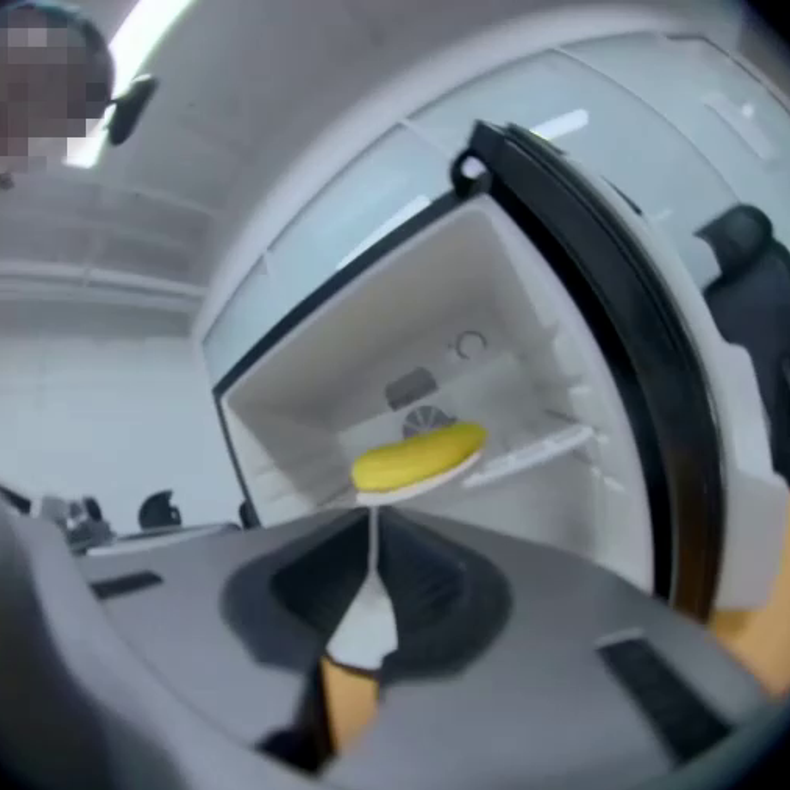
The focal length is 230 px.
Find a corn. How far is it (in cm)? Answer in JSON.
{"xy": [417, 458], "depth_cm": 22.8}
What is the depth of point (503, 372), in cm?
30.6
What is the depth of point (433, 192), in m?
0.74
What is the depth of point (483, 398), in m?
0.32
